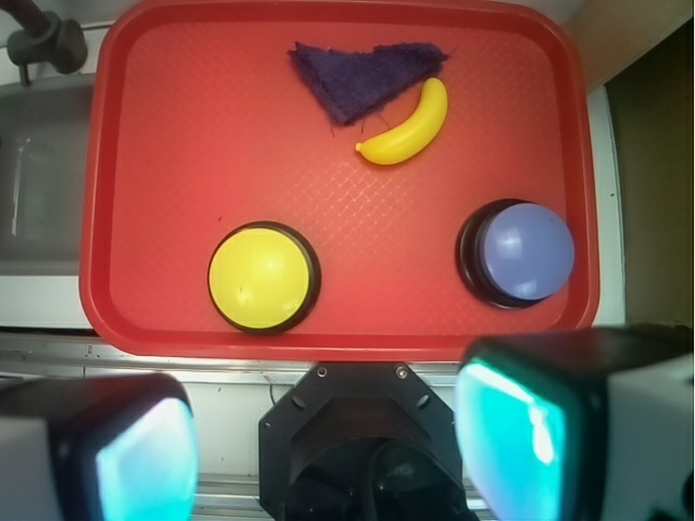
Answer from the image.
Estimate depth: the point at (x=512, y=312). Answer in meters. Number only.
0.28

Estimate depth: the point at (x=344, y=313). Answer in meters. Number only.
0.28

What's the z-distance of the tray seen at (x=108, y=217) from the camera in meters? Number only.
0.27

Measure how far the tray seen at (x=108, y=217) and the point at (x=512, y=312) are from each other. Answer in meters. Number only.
0.33

